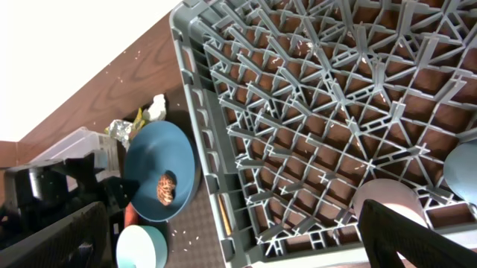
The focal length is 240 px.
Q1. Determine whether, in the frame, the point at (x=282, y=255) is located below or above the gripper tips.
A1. In the frame, the point at (x=282, y=255) is below the gripper tips.

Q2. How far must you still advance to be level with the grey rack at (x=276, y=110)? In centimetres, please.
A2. Around 32.2 centimetres to go.

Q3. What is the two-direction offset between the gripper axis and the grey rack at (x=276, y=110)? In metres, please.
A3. Move the gripper 0.066 metres to the right and 0.066 metres down.

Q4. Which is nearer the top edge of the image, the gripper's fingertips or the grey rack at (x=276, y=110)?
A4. The grey rack at (x=276, y=110) is closer to the top edge than the gripper's fingertips.

